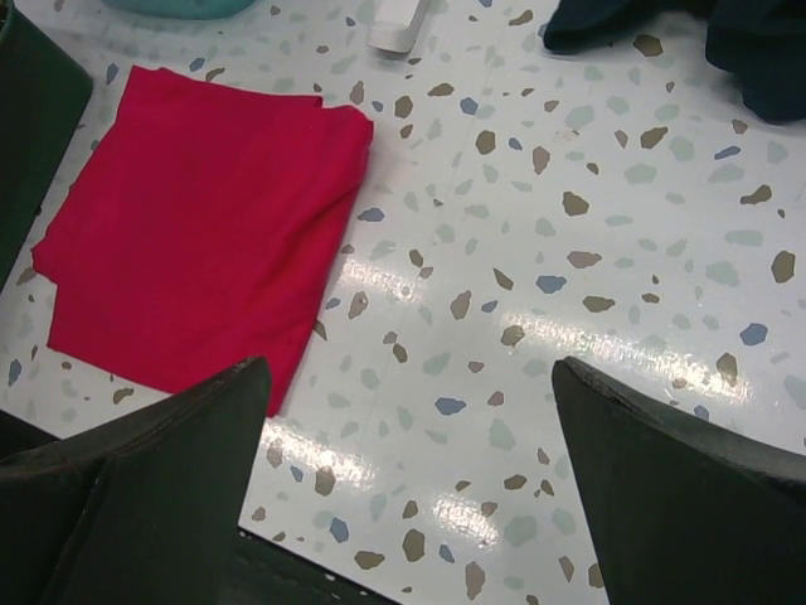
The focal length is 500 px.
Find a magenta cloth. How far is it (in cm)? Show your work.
Position in the image: (202, 240)
Endpoints: (140, 384), (240, 90)
Span in the image = sqrt((240 - 140)^2 + (384 - 90)^2) = 311 px
True span ≈ 24.3 cm
Depth = focal length * true span / span in the image = 500 * 24.3 / 311 = 39.1 cm
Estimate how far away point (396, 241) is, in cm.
35.2
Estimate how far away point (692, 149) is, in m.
0.321
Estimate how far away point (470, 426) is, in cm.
31.5
